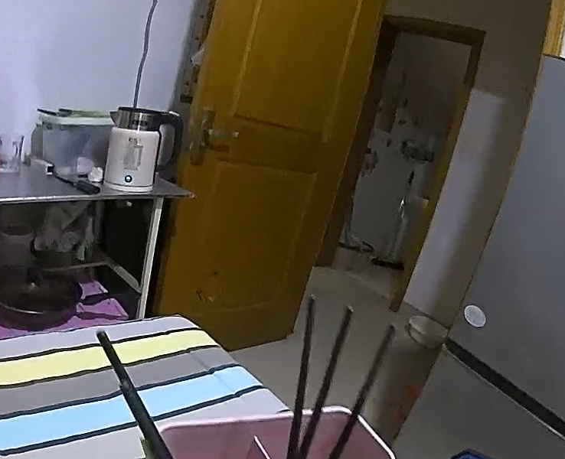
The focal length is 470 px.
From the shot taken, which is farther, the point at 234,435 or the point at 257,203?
the point at 257,203

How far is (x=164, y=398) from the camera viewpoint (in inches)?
18.86

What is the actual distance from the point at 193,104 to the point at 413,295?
2.15 metres

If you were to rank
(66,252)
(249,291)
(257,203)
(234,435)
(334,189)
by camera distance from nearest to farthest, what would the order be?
(234,435) → (66,252) → (257,203) → (249,291) → (334,189)

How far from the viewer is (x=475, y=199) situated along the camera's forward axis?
2772 mm

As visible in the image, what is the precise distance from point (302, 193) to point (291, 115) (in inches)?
13.68

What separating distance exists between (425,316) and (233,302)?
1551 millimetres

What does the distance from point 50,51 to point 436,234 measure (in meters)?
2.44

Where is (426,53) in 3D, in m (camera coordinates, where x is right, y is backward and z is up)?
(1.072, -3.228, 1.351)

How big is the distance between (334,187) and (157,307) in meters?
0.95

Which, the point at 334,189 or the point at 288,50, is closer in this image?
the point at 288,50

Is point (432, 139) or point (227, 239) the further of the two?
point (432, 139)

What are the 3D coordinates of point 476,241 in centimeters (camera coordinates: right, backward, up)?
(120.1, -276.2, -1.6)

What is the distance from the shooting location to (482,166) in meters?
2.73

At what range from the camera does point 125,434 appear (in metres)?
0.40

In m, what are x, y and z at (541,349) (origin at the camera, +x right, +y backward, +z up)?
(0.604, -0.944, -0.232)

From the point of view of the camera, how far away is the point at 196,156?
4.937 ft

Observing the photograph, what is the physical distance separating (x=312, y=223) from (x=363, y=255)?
1.79 m

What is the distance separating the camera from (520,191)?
3.276 ft

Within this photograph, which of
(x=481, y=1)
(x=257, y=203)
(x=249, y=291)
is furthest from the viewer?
(x=481, y=1)

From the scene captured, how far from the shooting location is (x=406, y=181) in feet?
13.40

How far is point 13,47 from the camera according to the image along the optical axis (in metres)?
1.28

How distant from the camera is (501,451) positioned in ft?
3.20
